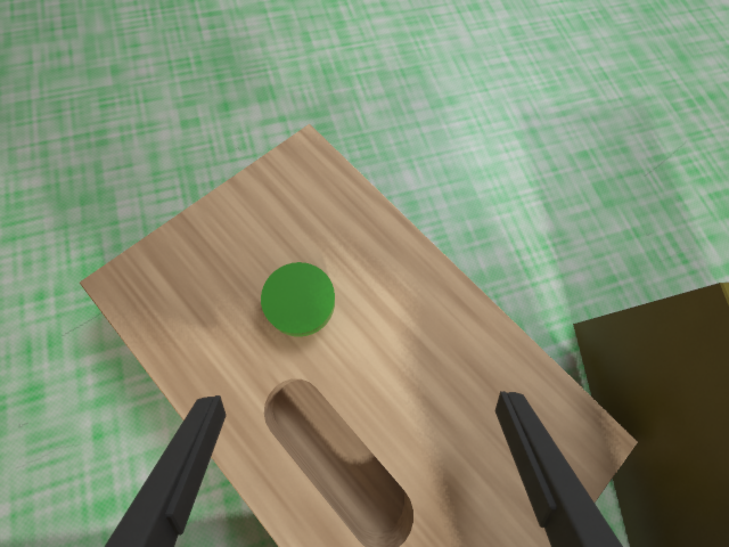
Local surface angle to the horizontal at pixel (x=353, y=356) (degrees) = 0
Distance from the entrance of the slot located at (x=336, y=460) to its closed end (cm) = 1.9
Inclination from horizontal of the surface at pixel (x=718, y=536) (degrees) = 90
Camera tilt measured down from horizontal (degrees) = 72
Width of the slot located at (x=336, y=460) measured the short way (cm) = 2.2
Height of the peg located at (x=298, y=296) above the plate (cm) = 0.9
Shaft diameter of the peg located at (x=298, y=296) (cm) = 2.8
